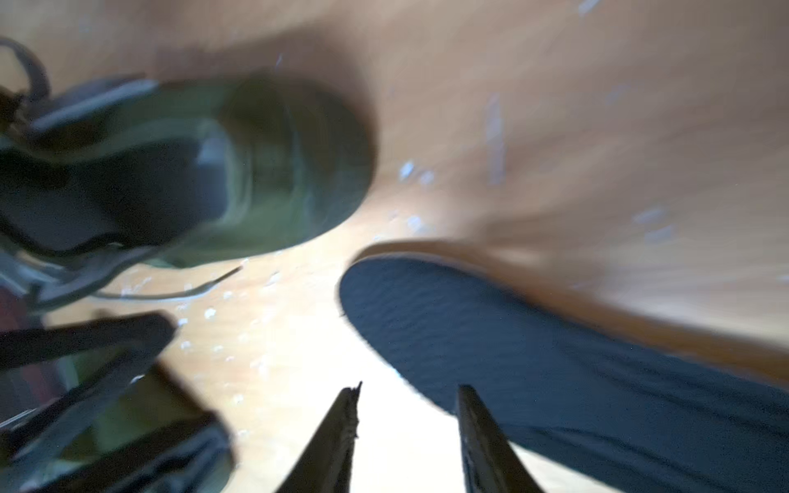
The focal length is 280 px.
the insole at (656, 423) left-right offset from the jaws (metres): 0.10 to the right
Wrist image vertical direction from the gripper axis for the insole at (656, 423): down
